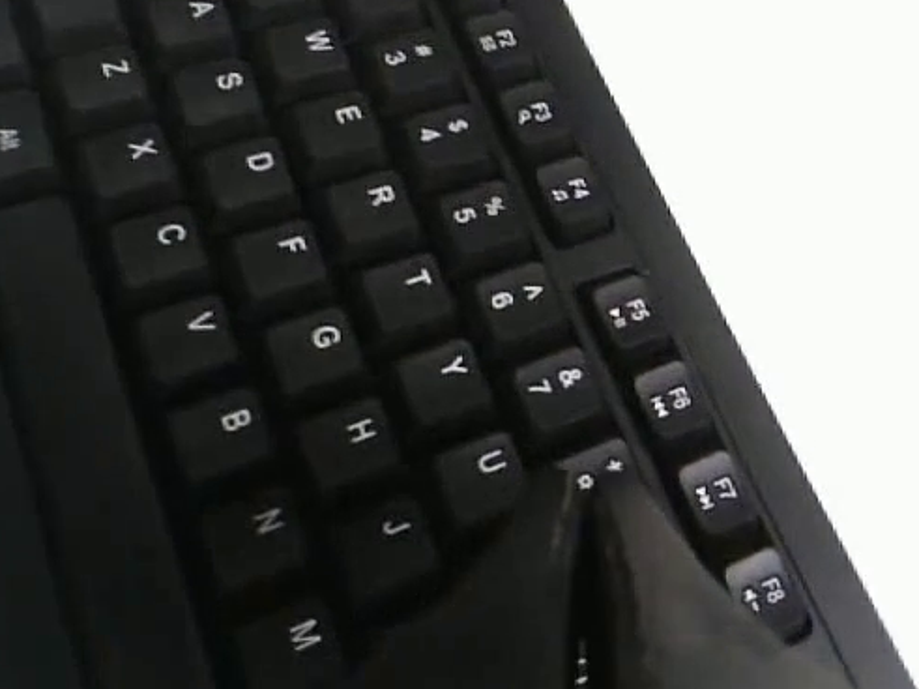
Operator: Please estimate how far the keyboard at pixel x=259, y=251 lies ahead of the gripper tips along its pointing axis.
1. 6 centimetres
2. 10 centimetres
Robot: 1
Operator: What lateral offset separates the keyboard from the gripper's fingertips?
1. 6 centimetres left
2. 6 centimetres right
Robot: 1
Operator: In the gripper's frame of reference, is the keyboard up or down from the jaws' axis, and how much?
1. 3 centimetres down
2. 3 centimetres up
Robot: 2
